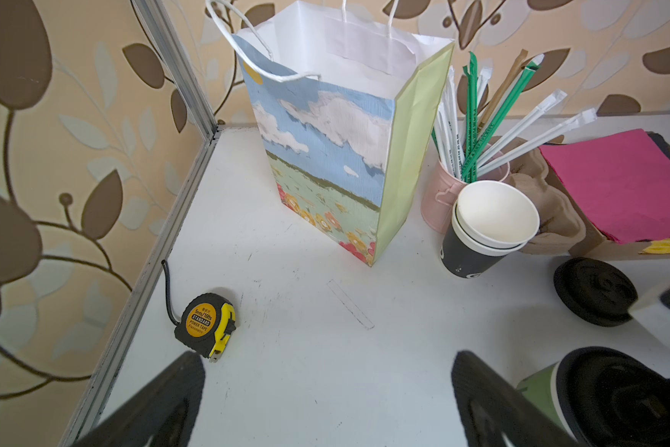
(1) Taking leftward in the camera view as positive, is the sideways position of the tape measure minus that of the gripper negative or positive?
Solution: positive
(2) Suppose each object is pasted where the other one was. Is the tape measure now to the left or right of the black lid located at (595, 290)?
Solution: right
(3) Seen from behind a backlit sign showing this photo, does the pink cup appear to the right or left of the black lid?
Solution: right
(4) From the camera's view, if the gripper moved a little rightward, would the space between it and the pink cup get smaller or larger?
Solution: smaller
